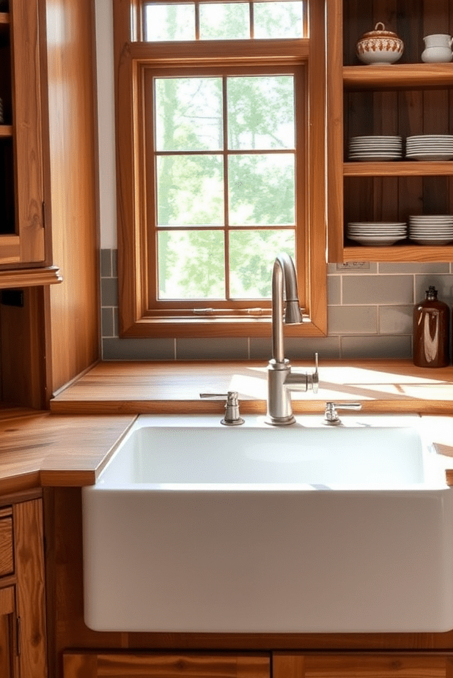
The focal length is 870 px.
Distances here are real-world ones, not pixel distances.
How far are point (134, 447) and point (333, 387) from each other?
1.97ft

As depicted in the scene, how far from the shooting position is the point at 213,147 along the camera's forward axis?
2.91m

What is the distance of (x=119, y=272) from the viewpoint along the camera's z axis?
2.91 meters

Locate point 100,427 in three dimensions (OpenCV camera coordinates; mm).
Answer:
(-319, 224, 2235)

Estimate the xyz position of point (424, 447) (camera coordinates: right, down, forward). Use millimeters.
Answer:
(463, 254, 2025)

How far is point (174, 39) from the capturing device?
2.85m

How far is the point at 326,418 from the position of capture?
7.33ft

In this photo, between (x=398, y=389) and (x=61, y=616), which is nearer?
(x=61, y=616)

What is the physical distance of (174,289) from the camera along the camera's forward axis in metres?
2.98

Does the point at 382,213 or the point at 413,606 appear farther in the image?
the point at 382,213

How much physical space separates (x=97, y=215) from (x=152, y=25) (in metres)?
0.66

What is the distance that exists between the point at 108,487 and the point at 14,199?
84 cm

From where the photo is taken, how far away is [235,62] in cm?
281

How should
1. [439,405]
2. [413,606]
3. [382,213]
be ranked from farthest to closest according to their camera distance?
[382,213] > [439,405] > [413,606]

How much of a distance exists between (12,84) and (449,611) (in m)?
1.63

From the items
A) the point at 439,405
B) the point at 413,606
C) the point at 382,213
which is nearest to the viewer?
the point at 413,606

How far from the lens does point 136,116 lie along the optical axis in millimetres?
2871

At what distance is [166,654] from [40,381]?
86cm

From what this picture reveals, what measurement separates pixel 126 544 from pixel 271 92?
5.41 ft

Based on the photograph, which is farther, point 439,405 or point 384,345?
point 384,345

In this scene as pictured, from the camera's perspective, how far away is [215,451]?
2.27 m

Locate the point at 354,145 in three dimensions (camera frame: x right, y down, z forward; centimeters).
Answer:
(39, -59, 258)

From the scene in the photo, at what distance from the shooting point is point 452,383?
243 cm
